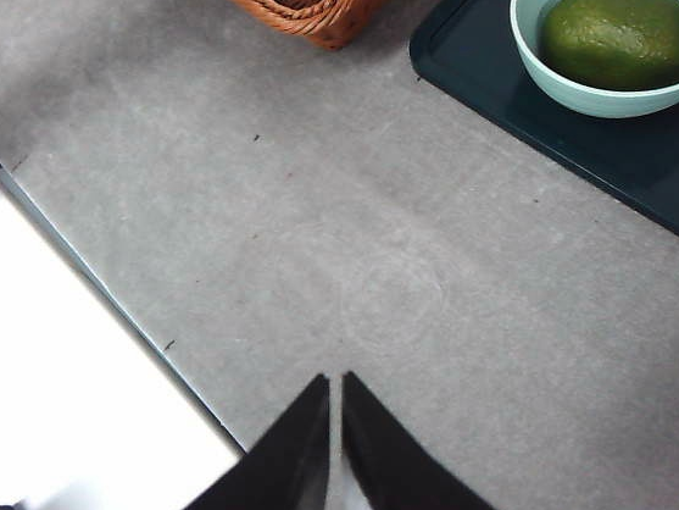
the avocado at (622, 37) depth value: 29 cm
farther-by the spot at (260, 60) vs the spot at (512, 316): 11 cm
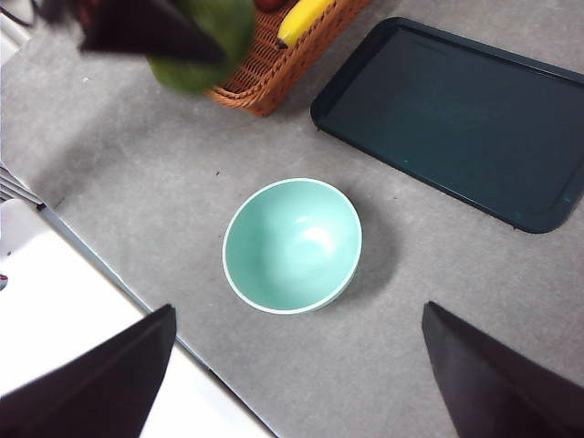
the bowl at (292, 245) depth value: 39 cm
